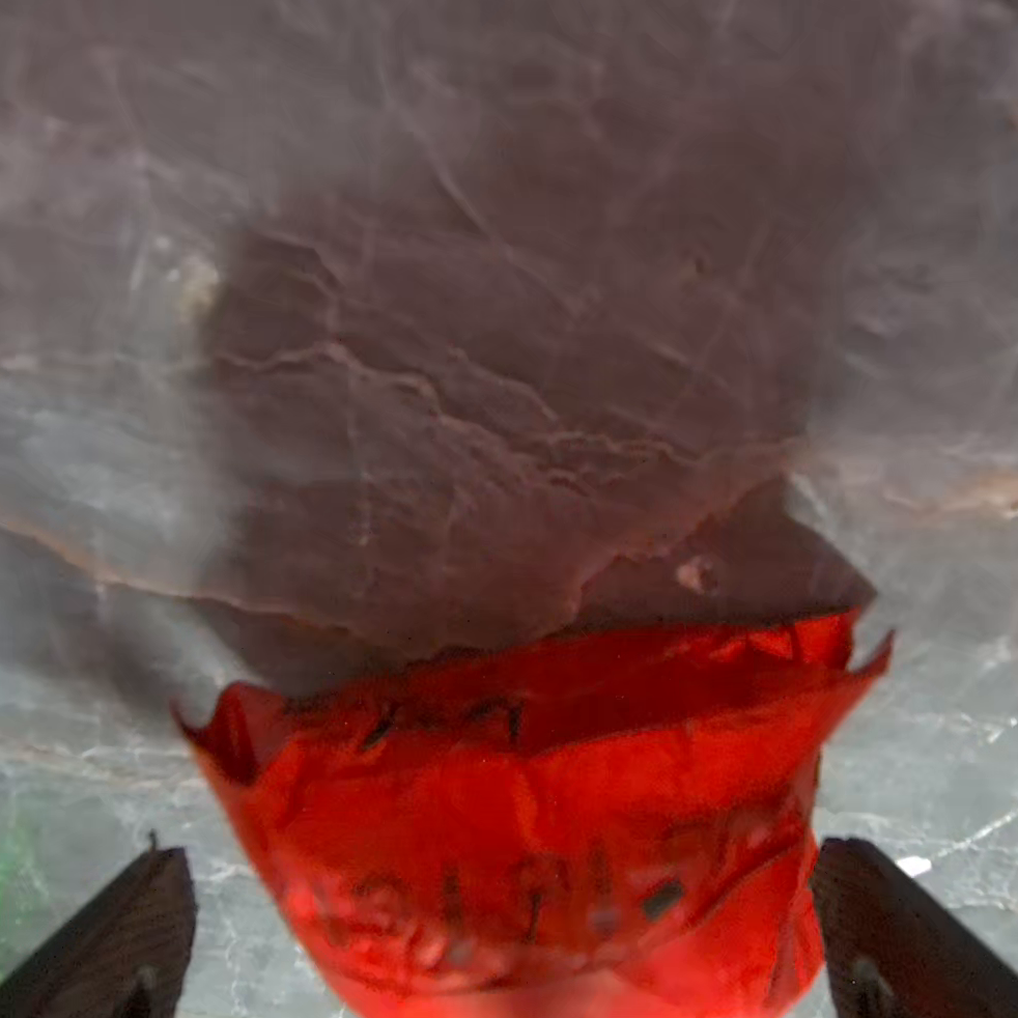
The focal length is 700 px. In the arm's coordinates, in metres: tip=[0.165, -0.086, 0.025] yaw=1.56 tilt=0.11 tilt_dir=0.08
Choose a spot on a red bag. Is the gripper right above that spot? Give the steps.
Red bag: pixel (524, 831)
Going straight down, the gripper lands at: (505, 760)
Gap right in the picture ≈ 0.002 m
Gap up in the picture ≈ 0.030 m, after correcting for the viewing angle (in raw pixels, the point is below the landing spot)
Picture right, in the arm's axes = (cos(yaw), sin(yaw)) = (cos(1.56), sin(1.56)) = (0.011, 1.000)
Picture up, in the arm's axes = (-sin(yaw), cos(yaw)) = (-1.000, 0.011)
Move = gap right × picture right + gap up × picture up = 0.002 × (0.011, 1.000) + 0.030 × (-1.000, 0.011) = (-0.030, 0.002) m
New position = tip + move = (0.165, -0.086) + (-0.030, 0.002) = (0.135, -0.084) m
Distance to move = √((-0.030)² + 0.002²) = 0.030 m
Lined up (within 0.02 m)? 0.030 ≥ 0.02, so no
